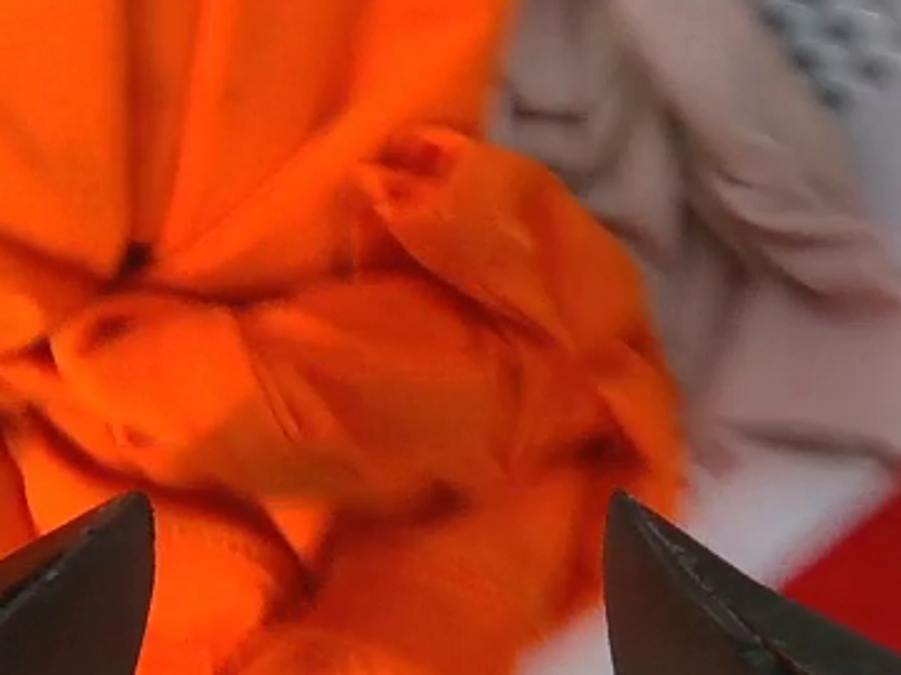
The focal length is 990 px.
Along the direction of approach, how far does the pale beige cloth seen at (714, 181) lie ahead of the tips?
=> 0.084 metres more.
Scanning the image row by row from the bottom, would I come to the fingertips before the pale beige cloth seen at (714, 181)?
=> Yes.
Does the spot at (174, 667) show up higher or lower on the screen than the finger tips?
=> In the picture, the spot at (174, 667) appears lower than the finger tips.
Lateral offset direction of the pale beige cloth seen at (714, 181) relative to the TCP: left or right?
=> Going by the photo, right.
